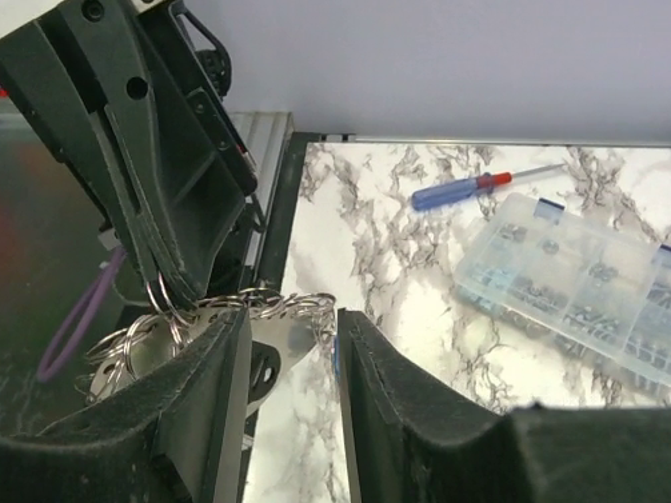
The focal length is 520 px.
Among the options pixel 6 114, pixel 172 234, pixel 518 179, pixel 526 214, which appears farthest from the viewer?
pixel 6 114

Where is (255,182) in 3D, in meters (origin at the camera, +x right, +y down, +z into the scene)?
(-0.036, -0.031, 0.234)

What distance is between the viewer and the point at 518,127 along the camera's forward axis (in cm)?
72.7

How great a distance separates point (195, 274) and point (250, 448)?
0.303 m

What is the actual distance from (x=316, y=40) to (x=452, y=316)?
384 mm

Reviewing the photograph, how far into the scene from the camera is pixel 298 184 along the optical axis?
0.645 m

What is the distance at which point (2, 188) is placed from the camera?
0.657m

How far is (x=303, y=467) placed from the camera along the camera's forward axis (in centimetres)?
41.5

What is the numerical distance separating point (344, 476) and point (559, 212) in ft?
1.094

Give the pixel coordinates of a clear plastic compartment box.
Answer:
[602,291]

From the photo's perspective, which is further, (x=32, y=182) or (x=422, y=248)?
(x=32, y=182)

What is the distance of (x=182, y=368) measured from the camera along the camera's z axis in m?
0.097

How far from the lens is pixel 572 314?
46.4 cm

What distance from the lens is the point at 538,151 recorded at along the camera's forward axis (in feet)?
2.193

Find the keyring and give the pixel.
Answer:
[268,308]

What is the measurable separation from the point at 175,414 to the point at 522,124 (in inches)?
28.85

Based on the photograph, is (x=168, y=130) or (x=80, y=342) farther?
(x=80, y=342)

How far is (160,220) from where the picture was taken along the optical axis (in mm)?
169

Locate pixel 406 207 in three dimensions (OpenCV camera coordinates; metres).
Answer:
(0.081, -0.051, 0.610)
